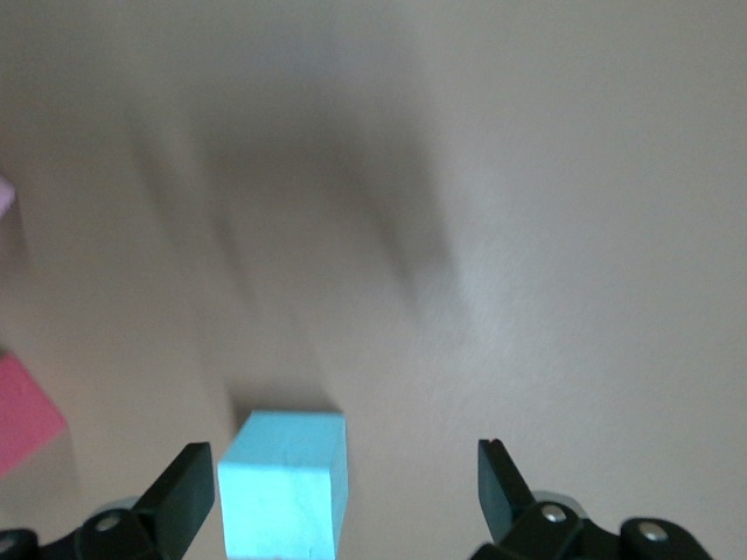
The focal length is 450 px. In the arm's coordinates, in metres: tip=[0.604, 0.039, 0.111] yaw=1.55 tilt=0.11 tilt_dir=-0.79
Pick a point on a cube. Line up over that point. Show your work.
Cube: pixel (284, 467)
Where the gripper would land: (371, 343)
Gap right in the picture ≈ -0.041 m
Gap up in the picture ≈ -0.050 m
Picture right, in the arm's axes = (cos(yaw), sin(yaw)) = (cos(1.55), sin(1.55)) = (0.021, 1.000)
Picture up, in the arm's axes = (-sin(yaw), cos(yaw)) = (-1.000, 0.021)
Move = gap right · picture right + gap up · picture up = -0.041 · (0.021, 1.000) + (-0.050) · (-1.000, 0.021) = (0.049, -0.042) m
Target = tip + move = (0.604, 0.039) + (0.049, -0.042) = (0.653, -0.003) m
Length of the move = √(0.049² + (-0.042)²) = 0.065 m
Lined up before moving (within 0.02 m)? 0.065 ≥ 0.02, so no
